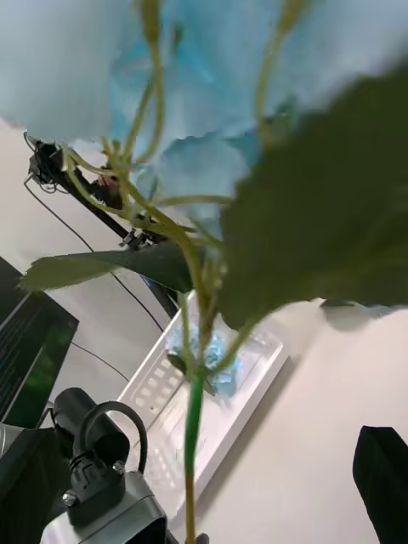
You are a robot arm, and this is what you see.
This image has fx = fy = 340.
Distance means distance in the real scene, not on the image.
The vector from point (305, 490) to point (303, 482) has a length of 1 centimetre.
The camera's distance to point (303, 482) comes out to 42 centimetres.
Point (270, 357) has a depth from the camera of 55 centimetres.
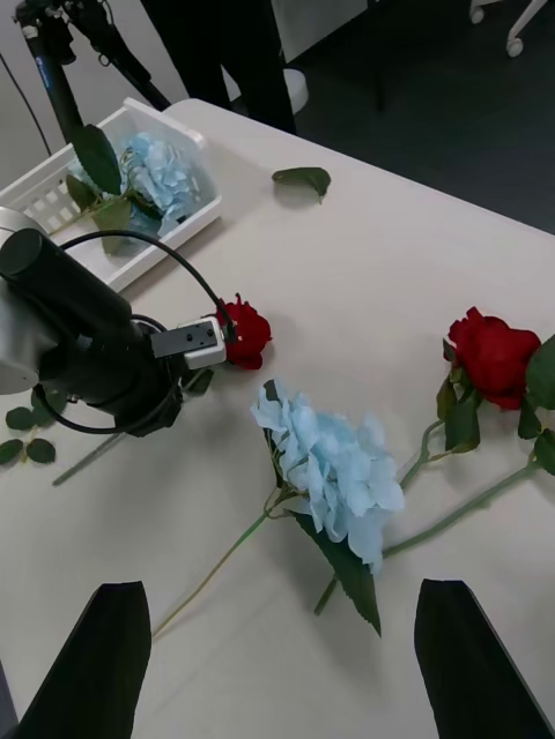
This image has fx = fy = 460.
The vector from point (393, 77) to the blue hydrangea at pixel (331, 469) has a length of 235 centimetres.
The camera's distance to the blue hydrangea at pixel (331, 469) comes out to 32 centimetres.
Point (392, 612) has a depth from the camera of 36 centimetres.
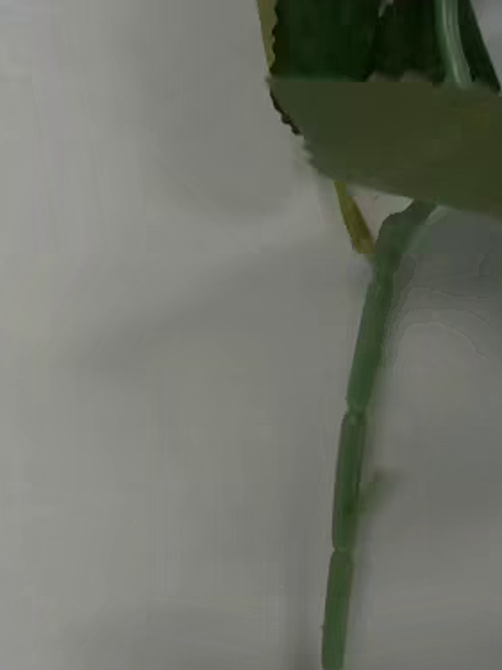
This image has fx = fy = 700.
The vector from the rose stem at pixel (349, 513) to point (38, 324) has a length of 9 centimetres.
The camera's distance to the rose stem at pixel (349, 513) comes out to 17 centimetres.
Point (190, 313) has a depth from the camera of 16 centimetres.
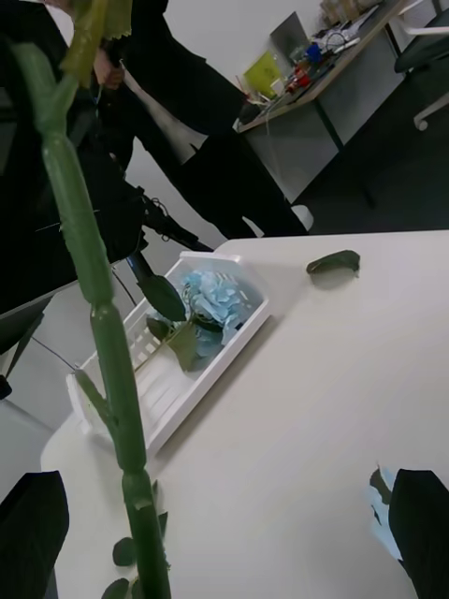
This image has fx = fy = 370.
The vector from point (379, 41) to the blue flower at pixel (216, 292) has a length of 303 centimetres.
The camera's distance to the blue flower at pixel (216, 292) comes out to 62 centimetres.
Point (310, 452) has a depth from the camera of 41 centimetres.
